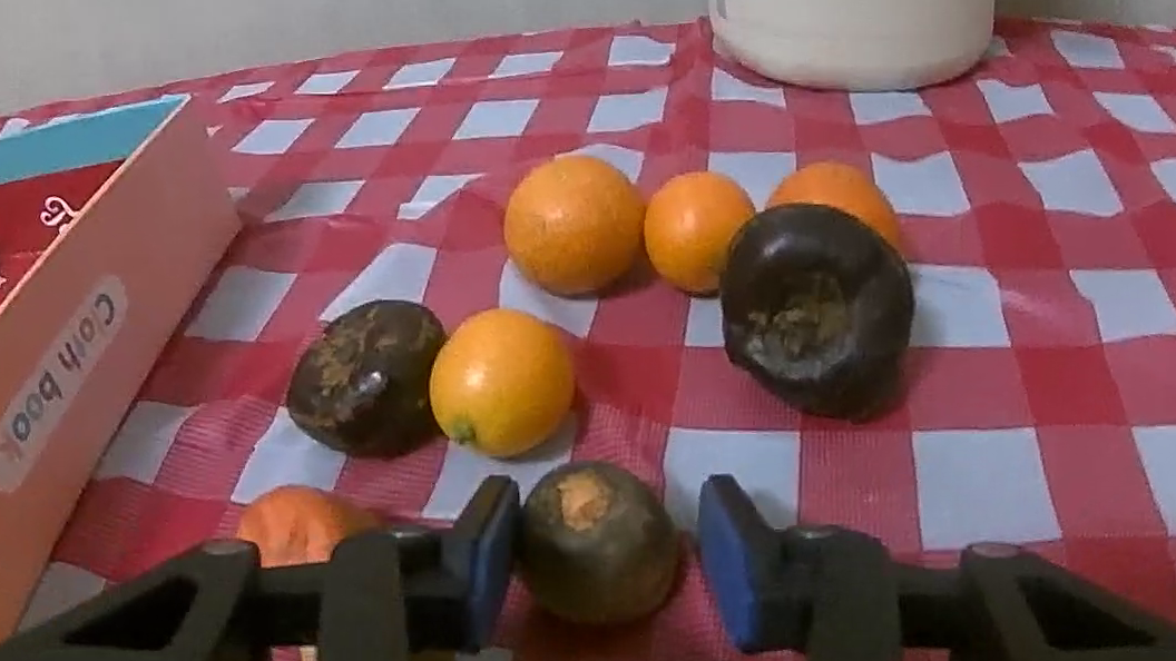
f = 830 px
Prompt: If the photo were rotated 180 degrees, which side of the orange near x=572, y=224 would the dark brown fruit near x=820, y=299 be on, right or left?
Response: left

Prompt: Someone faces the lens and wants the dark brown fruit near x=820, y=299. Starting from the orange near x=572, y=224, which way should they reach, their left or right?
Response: left

